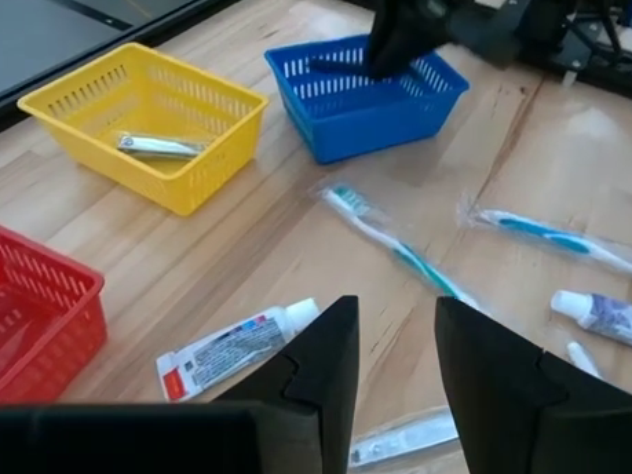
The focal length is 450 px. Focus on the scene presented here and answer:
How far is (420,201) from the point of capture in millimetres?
372

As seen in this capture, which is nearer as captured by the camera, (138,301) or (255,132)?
(138,301)

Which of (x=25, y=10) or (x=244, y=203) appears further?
(x=25, y=10)

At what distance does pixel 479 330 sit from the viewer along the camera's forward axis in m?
0.081

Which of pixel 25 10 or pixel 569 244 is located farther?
pixel 25 10

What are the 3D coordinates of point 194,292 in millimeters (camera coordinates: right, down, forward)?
(-83, 39, 316)

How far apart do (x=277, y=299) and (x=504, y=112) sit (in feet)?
1.045

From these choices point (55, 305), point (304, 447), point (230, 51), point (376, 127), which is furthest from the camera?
point (230, 51)

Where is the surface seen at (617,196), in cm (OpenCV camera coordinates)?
(27.5, -3.7, 38.0)

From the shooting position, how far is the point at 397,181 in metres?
0.387

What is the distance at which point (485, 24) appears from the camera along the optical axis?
302 millimetres

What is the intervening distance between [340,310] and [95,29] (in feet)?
8.342

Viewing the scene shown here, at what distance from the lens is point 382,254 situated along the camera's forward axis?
33.7cm

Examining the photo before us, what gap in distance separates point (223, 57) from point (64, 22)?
218.0cm

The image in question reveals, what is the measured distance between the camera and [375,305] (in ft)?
1.017

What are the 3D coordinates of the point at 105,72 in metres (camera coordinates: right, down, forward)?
(-0.177, -0.139, 0.395)

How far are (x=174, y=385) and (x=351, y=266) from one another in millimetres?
142

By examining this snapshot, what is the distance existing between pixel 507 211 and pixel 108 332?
0.315 meters

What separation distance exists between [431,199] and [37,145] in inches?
13.52

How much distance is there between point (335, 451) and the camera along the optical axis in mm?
73

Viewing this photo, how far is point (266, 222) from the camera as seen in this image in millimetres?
356

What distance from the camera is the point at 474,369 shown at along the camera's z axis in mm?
76

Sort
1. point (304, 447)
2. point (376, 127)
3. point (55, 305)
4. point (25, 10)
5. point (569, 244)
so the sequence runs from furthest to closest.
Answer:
point (25, 10)
point (376, 127)
point (569, 244)
point (55, 305)
point (304, 447)
